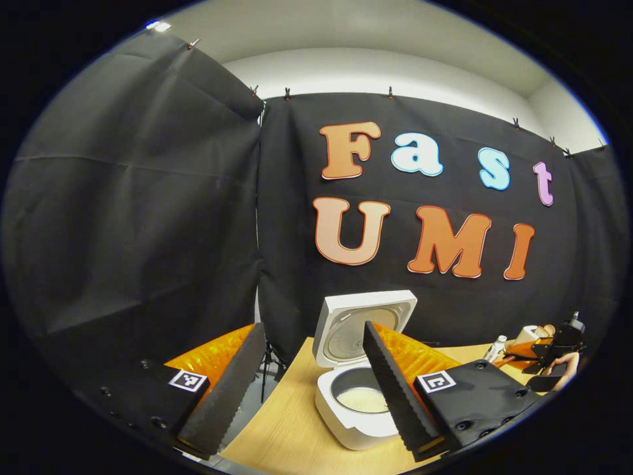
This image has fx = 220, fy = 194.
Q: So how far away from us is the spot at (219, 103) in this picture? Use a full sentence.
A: The spot at (219, 103) sits 62.8 centimeters from the camera.
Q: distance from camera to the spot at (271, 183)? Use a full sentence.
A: Looking through the camera, the spot at (271, 183) is about 96.7 centimeters away.
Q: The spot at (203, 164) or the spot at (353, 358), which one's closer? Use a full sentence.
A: In the comparison between the spot at (353, 358) and the spot at (203, 164), the closer to the camera is the spot at (353, 358).
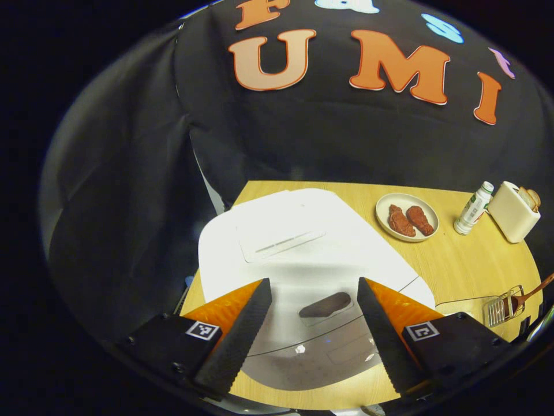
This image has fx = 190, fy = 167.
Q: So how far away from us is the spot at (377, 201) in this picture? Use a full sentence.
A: The spot at (377, 201) sits 51.5 centimeters from the camera.
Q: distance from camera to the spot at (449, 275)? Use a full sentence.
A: Looking through the camera, the spot at (449, 275) is about 26.7 centimeters away.
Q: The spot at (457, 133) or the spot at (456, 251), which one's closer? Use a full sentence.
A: In the comparison between the spot at (456, 251) and the spot at (457, 133), the closer to the camera is the spot at (456, 251).
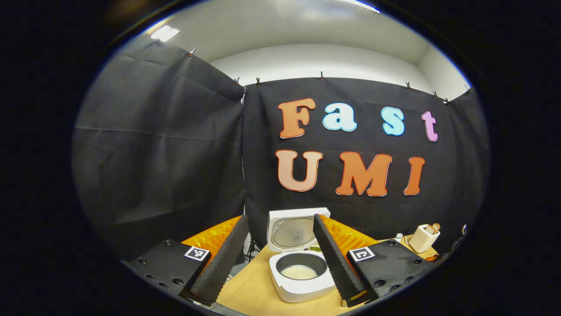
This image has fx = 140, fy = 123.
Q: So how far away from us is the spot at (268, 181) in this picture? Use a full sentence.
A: The spot at (268, 181) sits 102.7 centimeters from the camera.
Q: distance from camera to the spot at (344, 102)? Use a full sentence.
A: Looking through the camera, the spot at (344, 102) is about 82.9 centimeters away.
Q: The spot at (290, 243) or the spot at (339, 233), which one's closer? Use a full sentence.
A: In the comparison between the spot at (339, 233) and the spot at (290, 243), the closer to the camera is the spot at (339, 233).
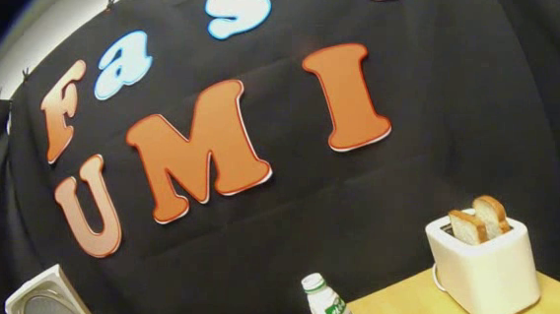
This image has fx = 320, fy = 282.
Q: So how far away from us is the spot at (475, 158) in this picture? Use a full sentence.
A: The spot at (475, 158) sits 71.3 centimeters from the camera.
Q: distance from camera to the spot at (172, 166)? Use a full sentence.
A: Looking through the camera, the spot at (172, 166) is about 85.4 centimeters away.
